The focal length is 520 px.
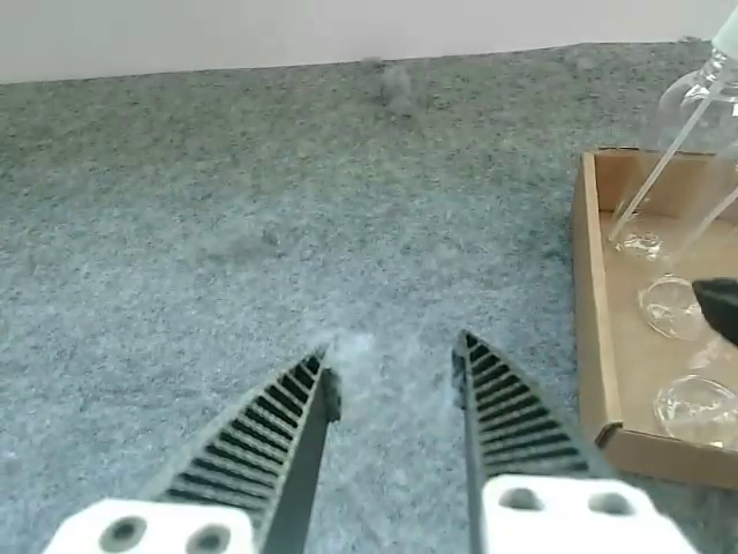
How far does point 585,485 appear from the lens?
0.078m

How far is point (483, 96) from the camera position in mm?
379

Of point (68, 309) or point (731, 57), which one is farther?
point (68, 309)

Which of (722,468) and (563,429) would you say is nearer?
(563,429)

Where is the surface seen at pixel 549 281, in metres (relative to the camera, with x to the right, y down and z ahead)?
(0.094, 0.002, 0.271)

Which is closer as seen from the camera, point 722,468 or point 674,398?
point 722,468

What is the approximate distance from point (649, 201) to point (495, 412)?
0.222m

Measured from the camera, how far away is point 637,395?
0.743ft

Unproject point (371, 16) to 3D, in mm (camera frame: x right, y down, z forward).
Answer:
(3, -197, 397)

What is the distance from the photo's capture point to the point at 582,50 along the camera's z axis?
1.326 ft

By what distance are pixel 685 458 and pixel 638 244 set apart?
127mm

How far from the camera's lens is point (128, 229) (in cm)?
32.1

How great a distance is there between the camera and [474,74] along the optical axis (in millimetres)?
397

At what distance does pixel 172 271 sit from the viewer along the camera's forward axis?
29.7 centimetres

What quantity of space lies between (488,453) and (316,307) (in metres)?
0.190

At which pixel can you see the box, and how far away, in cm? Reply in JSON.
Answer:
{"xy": [594, 290], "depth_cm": 21.6}

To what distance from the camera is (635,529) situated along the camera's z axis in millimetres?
70
